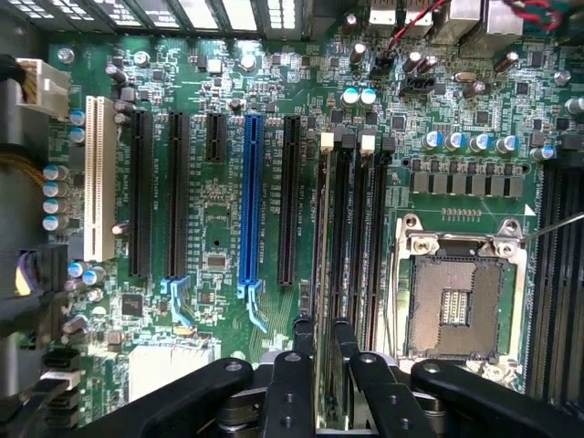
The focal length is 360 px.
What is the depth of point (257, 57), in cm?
19.6
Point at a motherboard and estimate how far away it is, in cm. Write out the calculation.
Position in the image: (250, 186)
Edges: (45, 222), (536, 224)
Size in pixels = √((536 − 45)² + (224 − 222)²) = 491 px
Real size ≈ 27.1 cm
Depth = focal length × real size ÷ size in pixels = 360 × 27.1 ÷ 491 = 19.9 cm
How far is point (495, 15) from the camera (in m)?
0.165
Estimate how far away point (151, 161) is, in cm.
19.9
